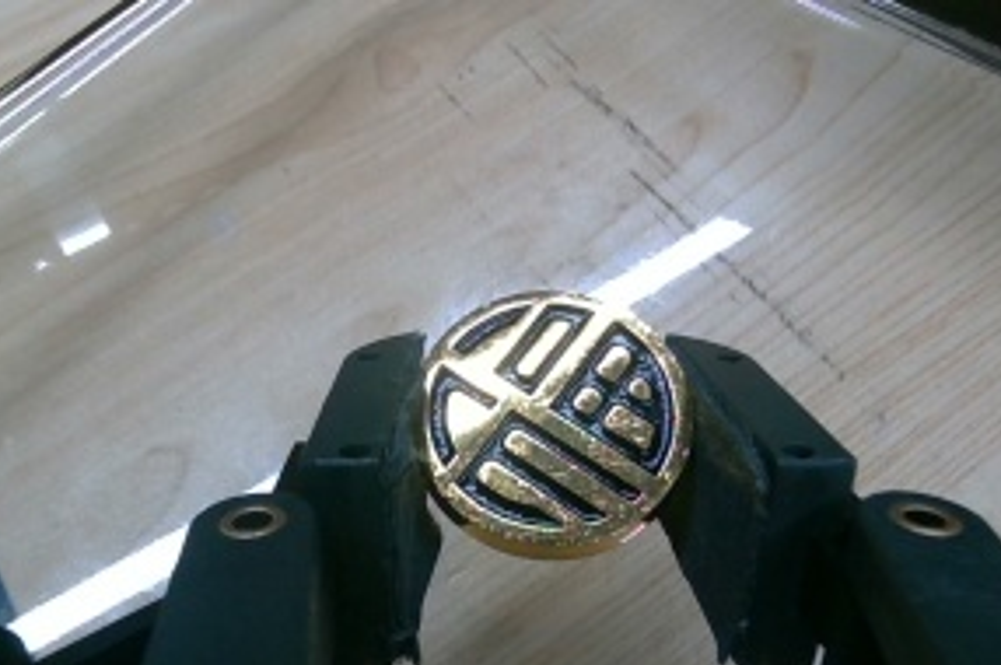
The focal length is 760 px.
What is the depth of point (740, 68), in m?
0.181
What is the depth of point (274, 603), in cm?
6.3
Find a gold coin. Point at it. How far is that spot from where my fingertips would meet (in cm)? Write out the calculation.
Where the fingertips would meet: pixel (523, 387), depth ≈ 10.8 cm
Gold coin: pixel (554, 383), depth ≈ 9.6 cm
Forward = object depth - fingertip depth = 9.6 - 10.8 = -1.2 cm
Right of the fingertips ≈ 0.3 cm
Down from the fingertips ≈ 0.0 cm
Distance = √(forward² + right² + down²) = √((-1.2)² + 0.3² + 0.0²) = 1.2 cm
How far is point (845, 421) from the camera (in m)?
0.145
